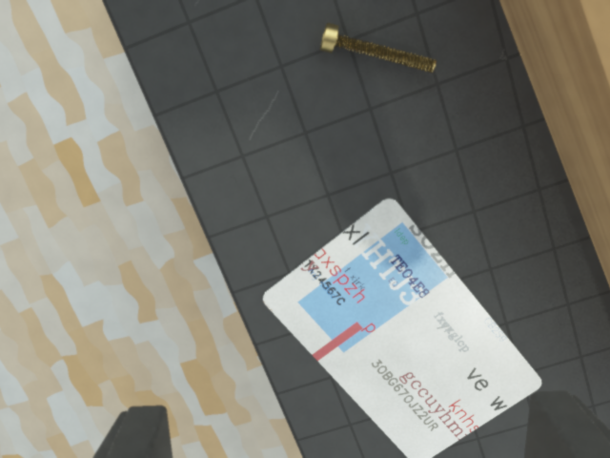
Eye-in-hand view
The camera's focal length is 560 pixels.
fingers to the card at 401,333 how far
approx. 64 millimetres

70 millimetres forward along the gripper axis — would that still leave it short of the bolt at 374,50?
no

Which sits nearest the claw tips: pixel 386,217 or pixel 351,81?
pixel 386,217

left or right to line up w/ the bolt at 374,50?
right

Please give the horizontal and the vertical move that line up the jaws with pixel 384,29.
14 millimetres right, then 89 millimetres up

